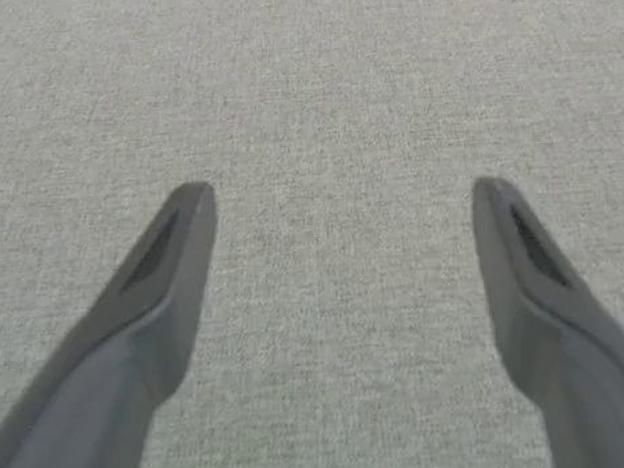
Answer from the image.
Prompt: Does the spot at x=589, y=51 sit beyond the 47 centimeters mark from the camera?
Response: no

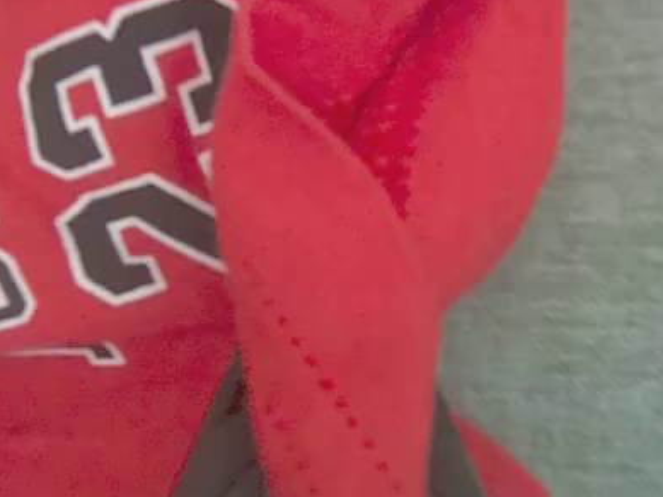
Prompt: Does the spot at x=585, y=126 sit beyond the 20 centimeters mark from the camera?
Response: no

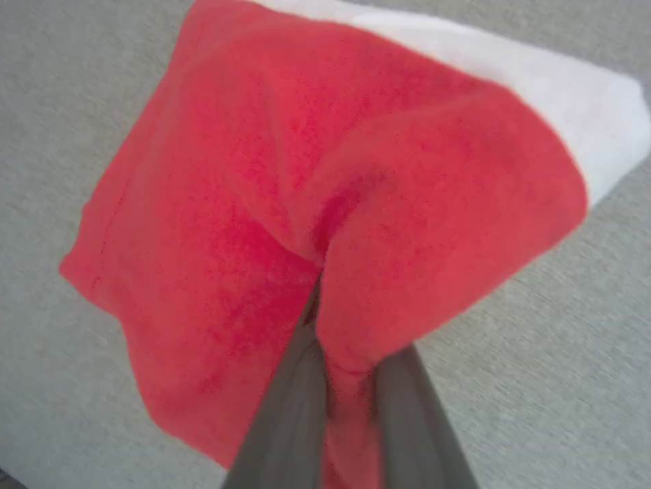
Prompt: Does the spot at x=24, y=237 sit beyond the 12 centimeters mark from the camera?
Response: yes

